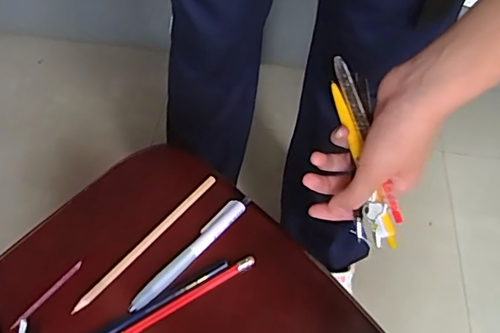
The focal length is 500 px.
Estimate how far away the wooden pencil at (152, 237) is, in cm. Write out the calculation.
Edges: (71, 313), (214, 178)
Real size across the line of sight ≈ 17.3 cm
Size in pixels = √((214 − 71)² + (313 − 178)²) = 197 px
Depth = focal length × real size ÷ size in pixels = 500 × 17.3 ÷ 197 = 43.9 cm
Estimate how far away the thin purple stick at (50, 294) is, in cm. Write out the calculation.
Edges: (11, 329), (82, 262)
Real size across the line of sight ≈ 8.0 cm
Size in pixels = √((82 − 11)² + (329 − 262)²) = 98 px
Depth = focal length × real size ÷ size in pixels = 500 × 8.0 ÷ 98 = 40.8 cm
